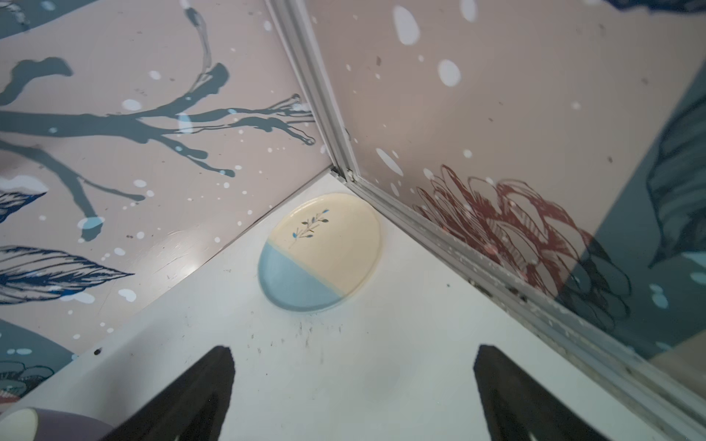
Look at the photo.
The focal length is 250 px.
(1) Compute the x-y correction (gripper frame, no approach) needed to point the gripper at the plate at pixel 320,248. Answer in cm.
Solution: Shift 5.4 cm left and 12.7 cm down.
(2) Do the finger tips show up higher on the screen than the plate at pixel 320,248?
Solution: No.
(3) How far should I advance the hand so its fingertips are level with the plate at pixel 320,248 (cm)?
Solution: 26.7 cm.
